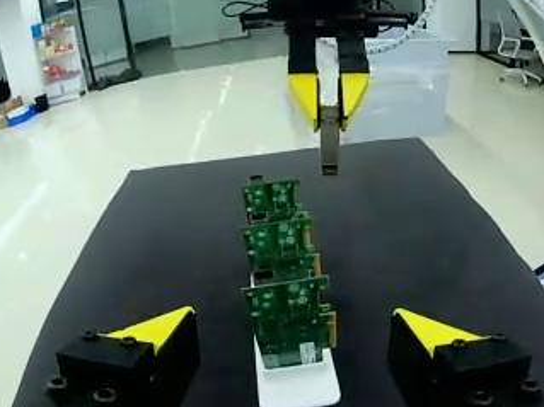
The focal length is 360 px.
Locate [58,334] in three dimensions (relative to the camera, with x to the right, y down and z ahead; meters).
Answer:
(-0.297, 0.183, 0.410)

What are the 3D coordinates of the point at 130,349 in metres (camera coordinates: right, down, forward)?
(-0.034, 0.035, 0.075)

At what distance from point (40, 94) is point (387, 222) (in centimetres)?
626.5

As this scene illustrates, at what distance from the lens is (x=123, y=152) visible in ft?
9.974

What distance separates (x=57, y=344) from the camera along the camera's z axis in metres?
0.394

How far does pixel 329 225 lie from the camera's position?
56.3 cm

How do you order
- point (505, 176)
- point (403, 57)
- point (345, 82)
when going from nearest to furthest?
point (345, 82) < point (505, 176) < point (403, 57)

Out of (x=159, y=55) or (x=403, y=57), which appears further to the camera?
(x=159, y=55)

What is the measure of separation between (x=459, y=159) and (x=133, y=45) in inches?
201.33

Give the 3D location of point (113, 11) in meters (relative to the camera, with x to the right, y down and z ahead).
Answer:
(-2.692, -3.095, 4.886)

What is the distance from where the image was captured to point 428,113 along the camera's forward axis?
99.40 inches

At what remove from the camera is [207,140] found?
3000mm

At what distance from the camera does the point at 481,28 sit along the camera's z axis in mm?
4621

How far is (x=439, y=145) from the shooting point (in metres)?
2.539

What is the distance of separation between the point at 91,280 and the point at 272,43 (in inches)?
213.44

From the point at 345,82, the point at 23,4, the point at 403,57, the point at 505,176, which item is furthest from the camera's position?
the point at 23,4

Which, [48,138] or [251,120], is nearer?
[251,120]

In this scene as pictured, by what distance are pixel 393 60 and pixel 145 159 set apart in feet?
6.826

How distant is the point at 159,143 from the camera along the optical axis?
3.084 metres

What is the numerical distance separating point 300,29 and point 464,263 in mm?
376

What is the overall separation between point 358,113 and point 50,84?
16.877ft

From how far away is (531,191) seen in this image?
1.879 m

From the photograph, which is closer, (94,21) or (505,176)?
(505,176)
